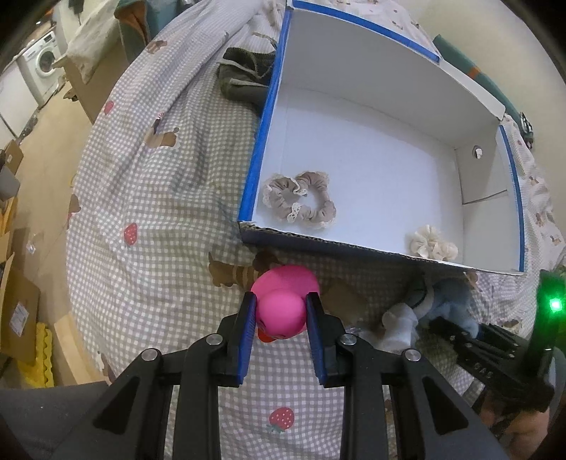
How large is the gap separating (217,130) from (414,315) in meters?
0.311

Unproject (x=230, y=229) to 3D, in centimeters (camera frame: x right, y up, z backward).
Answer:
(-4.9, 1.1, -20.7)

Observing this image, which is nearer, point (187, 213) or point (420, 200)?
point (187, 213)

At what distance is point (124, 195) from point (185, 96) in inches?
6.85

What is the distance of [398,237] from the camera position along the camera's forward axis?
238mm

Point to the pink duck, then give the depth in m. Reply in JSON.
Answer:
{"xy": [283, 304], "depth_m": 0.110}

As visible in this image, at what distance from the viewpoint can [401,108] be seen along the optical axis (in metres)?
0.237

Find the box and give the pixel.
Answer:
[354,244]

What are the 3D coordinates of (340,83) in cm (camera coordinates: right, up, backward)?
(7.9, 20.6, -22.3)

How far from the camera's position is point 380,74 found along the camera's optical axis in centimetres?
18.8

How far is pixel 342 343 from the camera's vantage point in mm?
74

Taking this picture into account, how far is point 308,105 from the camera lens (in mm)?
244

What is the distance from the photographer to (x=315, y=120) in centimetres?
24.2

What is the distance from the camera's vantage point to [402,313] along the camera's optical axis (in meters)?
0.175

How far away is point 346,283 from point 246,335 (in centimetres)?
14.5

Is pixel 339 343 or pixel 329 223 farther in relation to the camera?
pixel 329 223

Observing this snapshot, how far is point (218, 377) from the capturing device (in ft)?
0.219

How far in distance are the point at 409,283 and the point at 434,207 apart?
123mm

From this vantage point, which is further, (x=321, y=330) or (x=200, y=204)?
(x=200, y=204)
